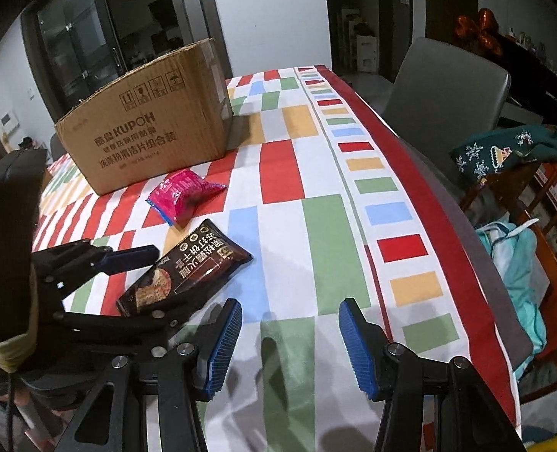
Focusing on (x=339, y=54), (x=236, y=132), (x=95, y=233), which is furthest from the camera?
(x=339, y=54)

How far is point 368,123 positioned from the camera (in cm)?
30.0

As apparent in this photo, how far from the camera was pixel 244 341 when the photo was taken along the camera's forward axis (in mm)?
148

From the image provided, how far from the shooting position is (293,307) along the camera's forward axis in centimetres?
15.9

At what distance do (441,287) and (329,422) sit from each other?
12.5cm

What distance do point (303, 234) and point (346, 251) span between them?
0.040 metres

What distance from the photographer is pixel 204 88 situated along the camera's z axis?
22.4cm

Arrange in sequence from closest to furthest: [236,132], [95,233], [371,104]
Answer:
[95,233]
[236,132]
[371,104]

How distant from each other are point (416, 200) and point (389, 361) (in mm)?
178

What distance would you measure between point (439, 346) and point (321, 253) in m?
0.116

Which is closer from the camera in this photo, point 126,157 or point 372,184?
point 372,184

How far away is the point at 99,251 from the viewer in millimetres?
144

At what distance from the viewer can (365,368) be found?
7.1 centimetres

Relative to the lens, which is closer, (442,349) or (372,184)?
(442,349)

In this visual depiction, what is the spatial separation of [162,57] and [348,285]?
27.7 centimetres

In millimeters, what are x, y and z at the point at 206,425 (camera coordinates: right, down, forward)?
(-51, 130, 109)

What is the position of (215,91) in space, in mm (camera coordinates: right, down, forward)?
(-82, -171, 258)

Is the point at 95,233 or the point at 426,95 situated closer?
the point at 95,233

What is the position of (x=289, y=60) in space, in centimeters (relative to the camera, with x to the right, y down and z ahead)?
(4.8, -98.8, 114.8)

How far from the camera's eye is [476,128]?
382mm

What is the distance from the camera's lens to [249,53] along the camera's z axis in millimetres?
1103

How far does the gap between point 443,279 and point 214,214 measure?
0.214 meters

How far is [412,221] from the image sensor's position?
7.33 inches
